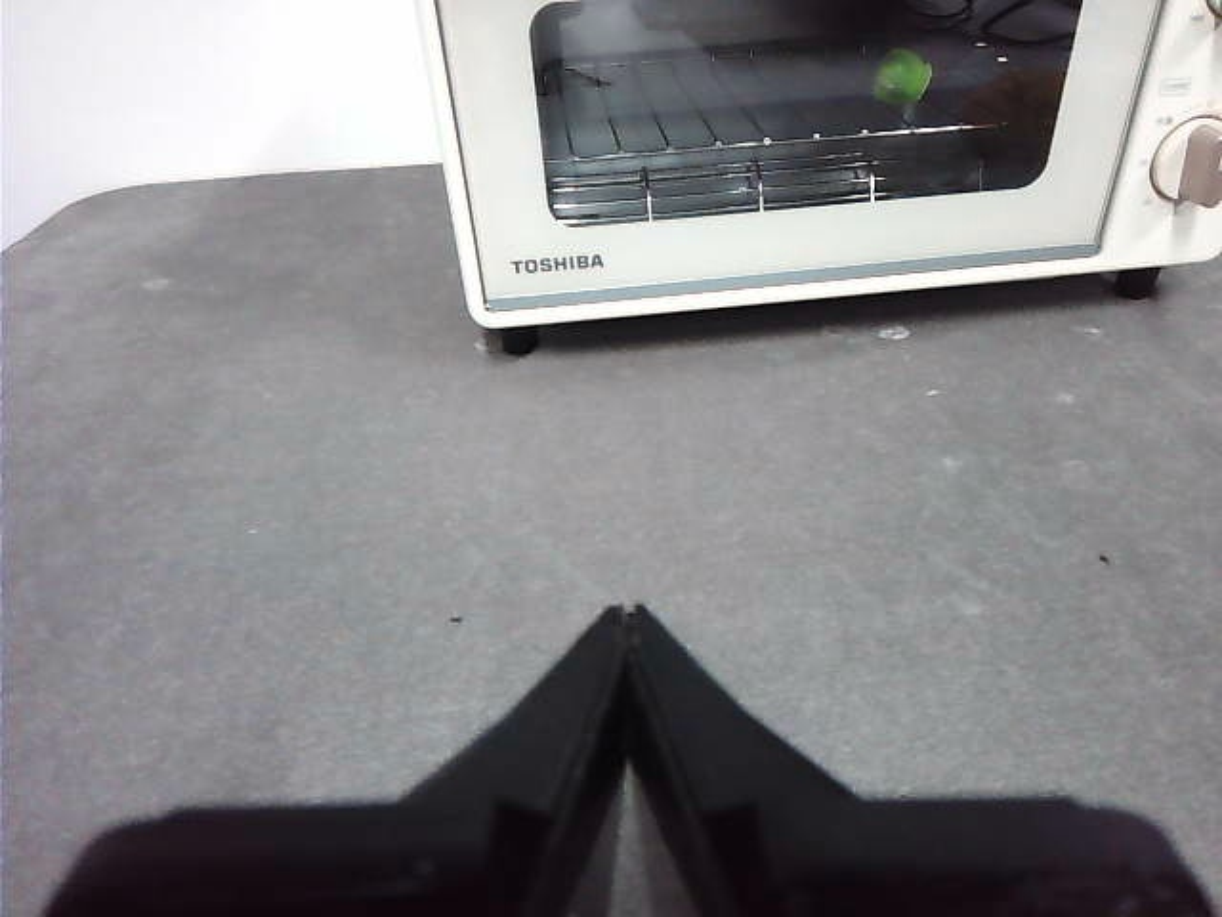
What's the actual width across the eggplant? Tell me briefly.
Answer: The width of the eggplant is 23mm.
